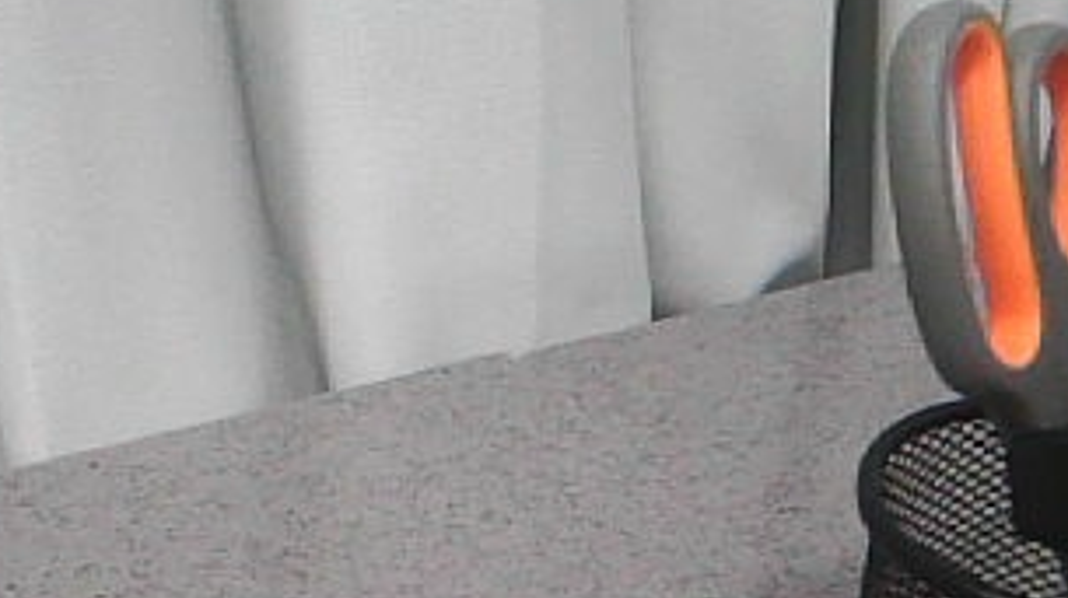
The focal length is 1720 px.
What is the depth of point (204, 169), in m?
0.54
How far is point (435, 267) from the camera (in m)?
0.59
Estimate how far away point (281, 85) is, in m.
0.55
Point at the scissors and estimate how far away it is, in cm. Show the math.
Pixel: (999, 124)
Edge pixels: (1001, 26), (1001, 424)
Apparent size = 424 - 26 = 398 px
True size ≈ 6.9 cm
Distance = focal length * true size / apparent size = 1720 * 6.9 / 398 = 29.8 cm
